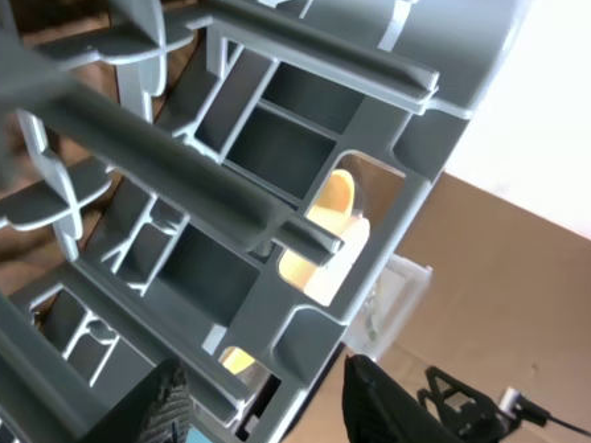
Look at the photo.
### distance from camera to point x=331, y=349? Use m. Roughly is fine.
0.18 meters.

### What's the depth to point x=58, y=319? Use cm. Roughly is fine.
17 centimeters.

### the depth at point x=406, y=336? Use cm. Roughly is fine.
102 centimeters.

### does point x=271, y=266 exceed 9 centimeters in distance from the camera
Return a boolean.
True

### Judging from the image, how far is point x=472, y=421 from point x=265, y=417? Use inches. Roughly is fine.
18 inches.

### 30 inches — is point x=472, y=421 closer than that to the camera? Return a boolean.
True

